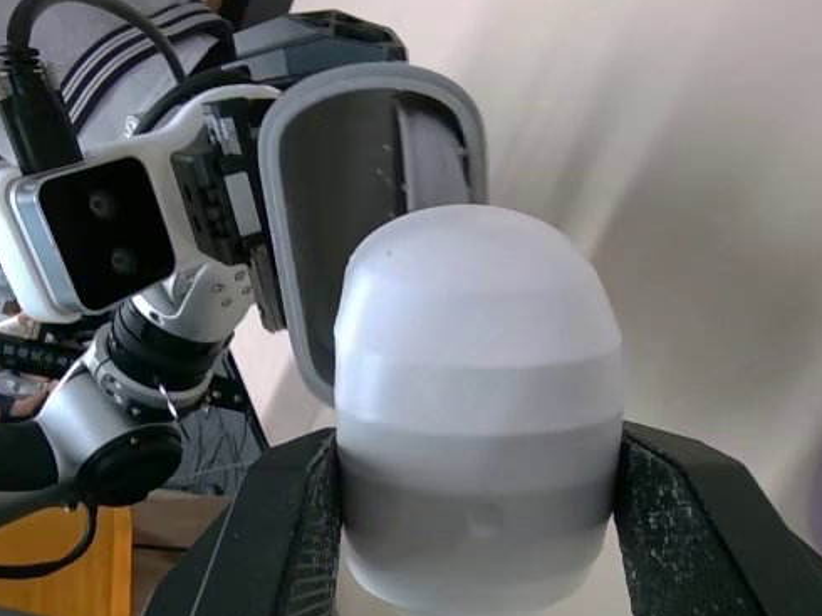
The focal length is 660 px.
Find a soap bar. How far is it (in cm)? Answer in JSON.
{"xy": [477, 413], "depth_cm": 8.3}
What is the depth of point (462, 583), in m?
0.091
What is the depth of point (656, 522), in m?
0.080
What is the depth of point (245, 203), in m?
0.187
